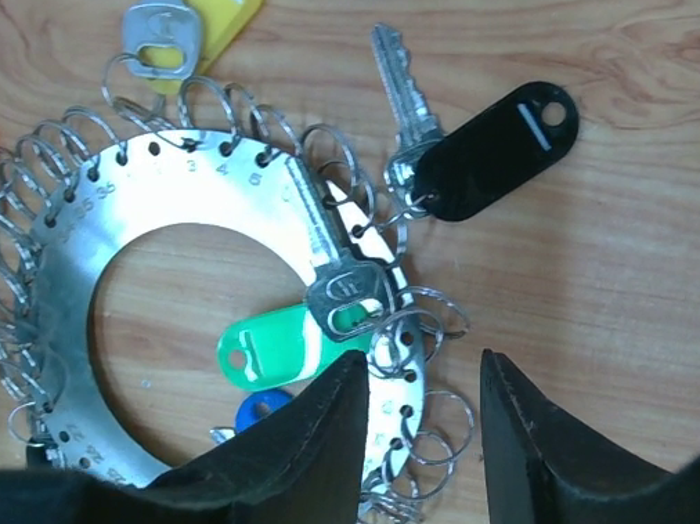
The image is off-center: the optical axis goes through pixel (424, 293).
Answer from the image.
I need the 3D location of the black tag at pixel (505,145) in the camera's coordinate frame (x forward, y right, z down). What is it in centimeters?

(15.9, 2.2, -4.0)

Estimate the camera-relative 3D coordinates of the thin key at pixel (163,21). Units: centimeters. Axes: x forward, y right, z down.

(16.5, -7.3, -7.7)

